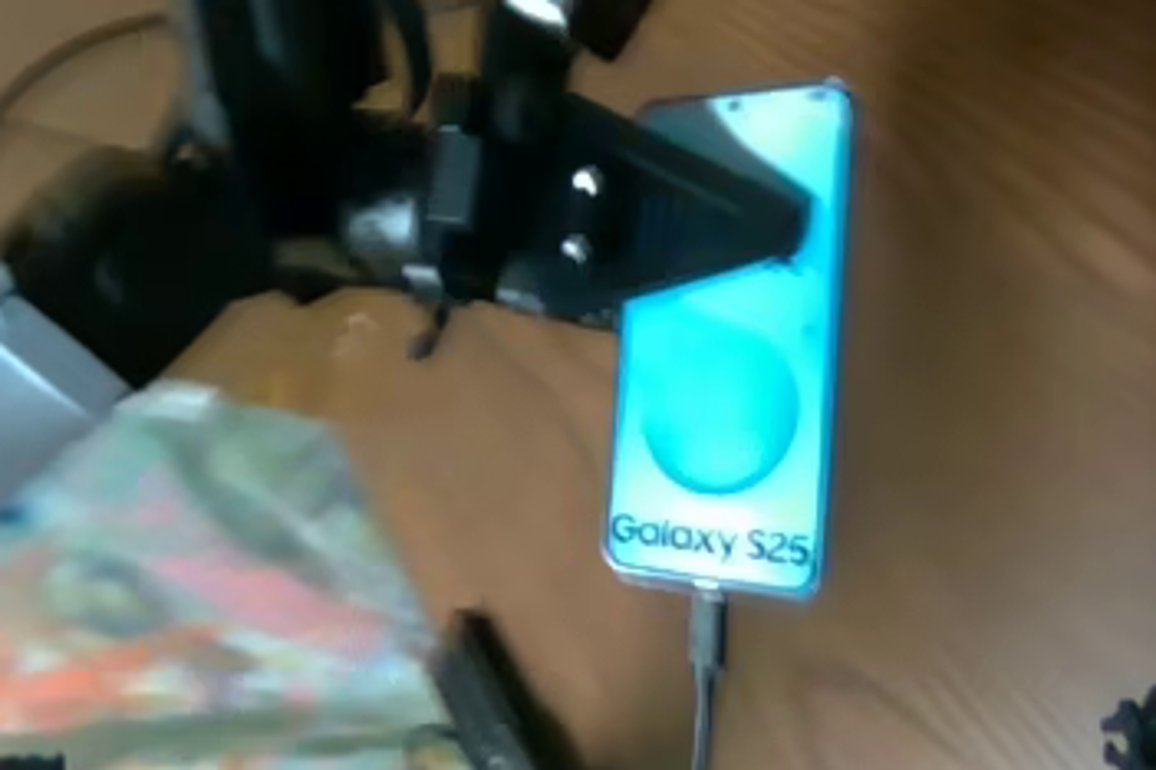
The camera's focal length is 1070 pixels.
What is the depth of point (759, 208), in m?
0.29
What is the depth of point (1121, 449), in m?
0.40
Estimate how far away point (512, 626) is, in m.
0.71
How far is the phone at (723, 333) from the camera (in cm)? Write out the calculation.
Physical span ≈ 6.5 cm
Endpoints: (620, 326), (837, 341)
Apparent span = √((837 - 620)² + (341 - 326)²) = 218 px
Depth = focal length · physical span / apparent span = 1070 · 6.5 / 218 = 31.9 cm
